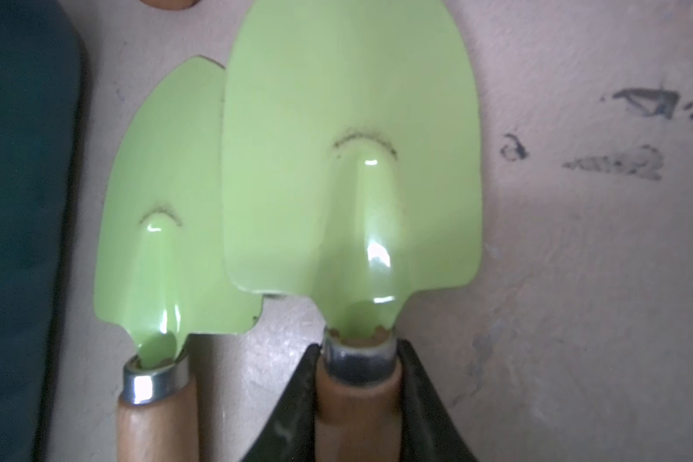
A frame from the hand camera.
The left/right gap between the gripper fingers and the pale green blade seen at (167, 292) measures 66 mm left.
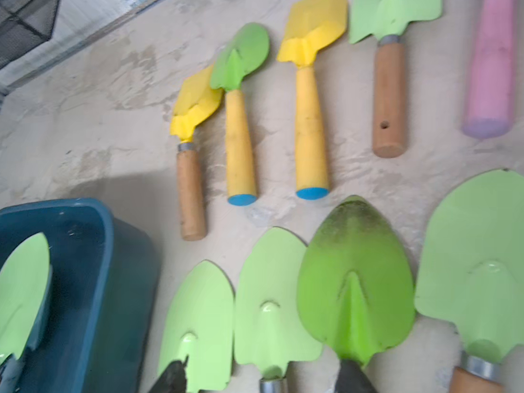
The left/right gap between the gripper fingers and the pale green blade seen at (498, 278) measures 126 mm right.
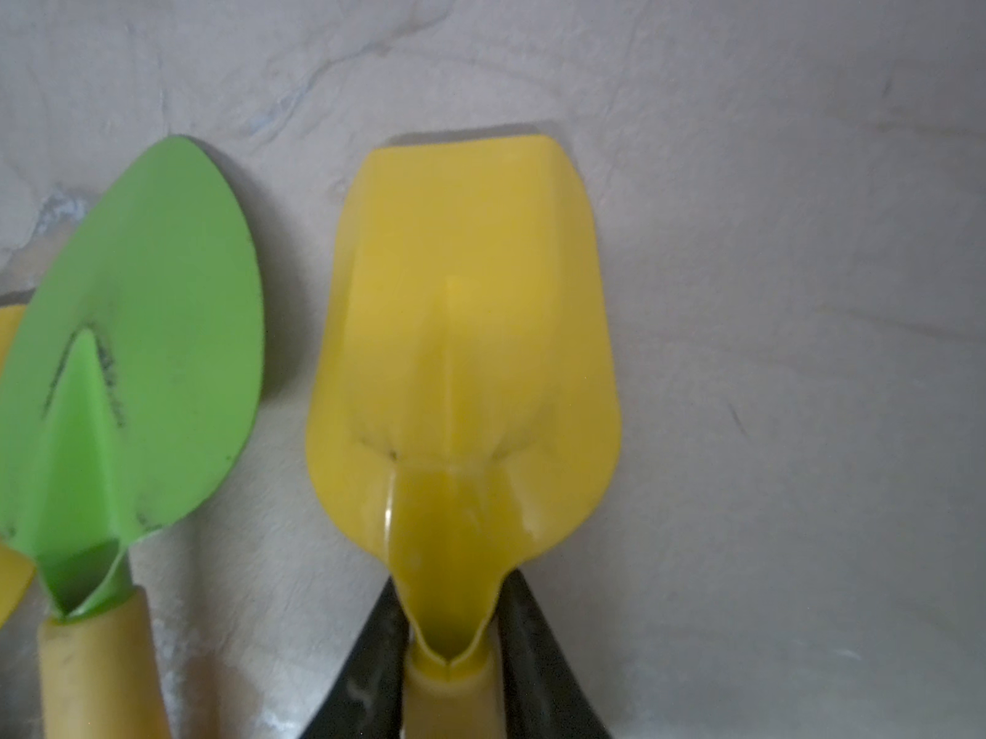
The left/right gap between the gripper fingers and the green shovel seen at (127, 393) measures 69 mm left.
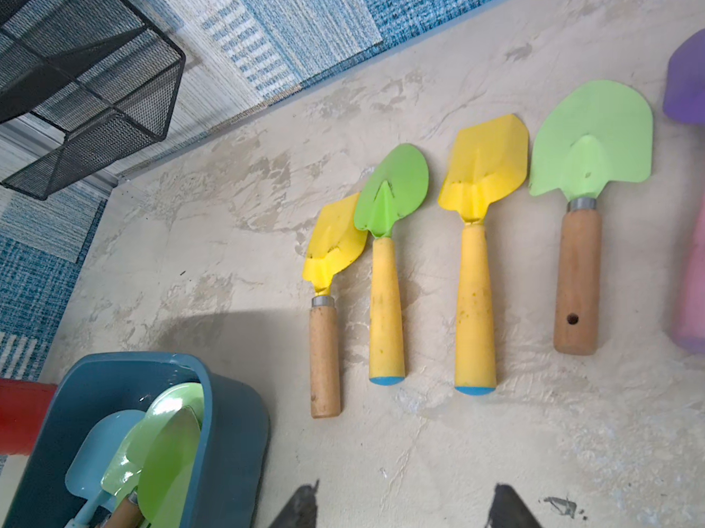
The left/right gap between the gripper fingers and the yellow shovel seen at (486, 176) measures 54 mm right.
